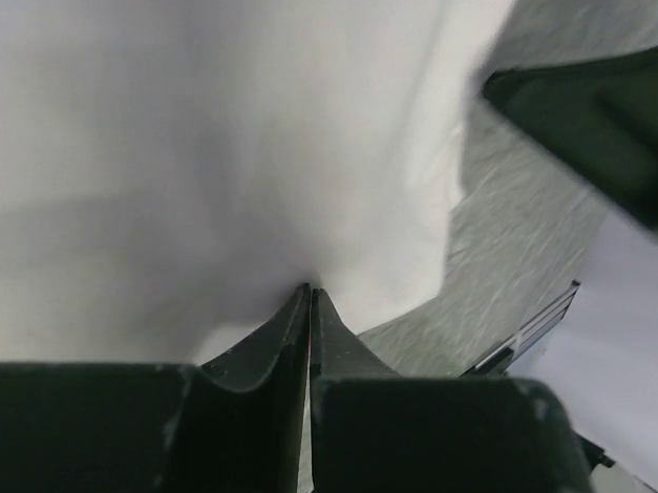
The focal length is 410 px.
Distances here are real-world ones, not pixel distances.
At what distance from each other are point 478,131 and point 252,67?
156 millimetres

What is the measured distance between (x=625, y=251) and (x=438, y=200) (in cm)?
50.2

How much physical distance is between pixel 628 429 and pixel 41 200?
820 mm

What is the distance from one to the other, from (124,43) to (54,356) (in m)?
0.094

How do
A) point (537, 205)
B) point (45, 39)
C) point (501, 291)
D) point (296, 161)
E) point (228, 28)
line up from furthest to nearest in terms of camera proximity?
point (501, 291)
point (537, 205)
point (296, 161)
point (228, 28)
point (45, 39)

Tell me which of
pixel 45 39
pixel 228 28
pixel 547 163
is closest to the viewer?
pixel 45 39

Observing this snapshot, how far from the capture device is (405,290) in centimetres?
21.8

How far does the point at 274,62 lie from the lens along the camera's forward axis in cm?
12.6

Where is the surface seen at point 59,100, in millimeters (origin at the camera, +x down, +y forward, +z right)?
(-35, 97, -64)

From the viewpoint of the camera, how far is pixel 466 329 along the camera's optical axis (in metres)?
0.393

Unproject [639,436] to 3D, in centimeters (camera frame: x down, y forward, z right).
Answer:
(29.4, 62.9, 48.0)

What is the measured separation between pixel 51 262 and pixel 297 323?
0.071 m

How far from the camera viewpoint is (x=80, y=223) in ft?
0.370

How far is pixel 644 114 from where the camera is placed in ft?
0.458

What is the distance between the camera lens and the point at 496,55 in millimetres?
211

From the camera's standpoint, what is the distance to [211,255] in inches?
5.64

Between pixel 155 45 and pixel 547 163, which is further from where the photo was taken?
pixel 547 163

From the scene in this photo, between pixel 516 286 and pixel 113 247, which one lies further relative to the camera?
pixel 516 286

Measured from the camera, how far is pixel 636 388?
0.610 m

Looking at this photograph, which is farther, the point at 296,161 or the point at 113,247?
the point at 296,161

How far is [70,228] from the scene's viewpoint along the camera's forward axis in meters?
0.112

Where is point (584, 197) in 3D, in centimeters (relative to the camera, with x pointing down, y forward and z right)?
(-5.2, 43.2, 27.0)

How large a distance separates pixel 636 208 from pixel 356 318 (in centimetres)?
12.4
